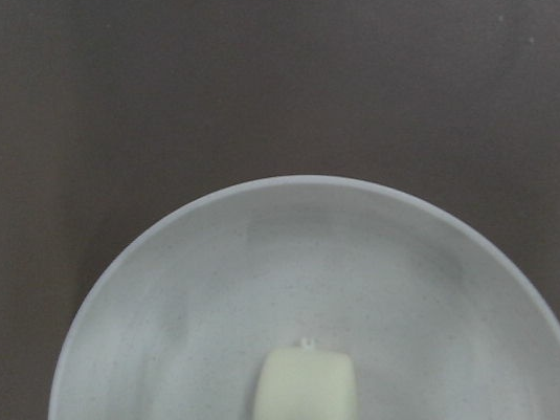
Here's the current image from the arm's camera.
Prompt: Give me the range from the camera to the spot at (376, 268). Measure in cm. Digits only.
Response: 19.2

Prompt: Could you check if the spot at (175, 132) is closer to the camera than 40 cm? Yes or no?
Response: Yes.

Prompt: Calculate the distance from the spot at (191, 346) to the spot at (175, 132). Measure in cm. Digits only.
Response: 9.1

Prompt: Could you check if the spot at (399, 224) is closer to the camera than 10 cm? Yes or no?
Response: No.

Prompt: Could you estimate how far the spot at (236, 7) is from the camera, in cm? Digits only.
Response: 20.6

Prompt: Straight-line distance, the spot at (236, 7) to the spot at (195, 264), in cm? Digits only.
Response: 11.1

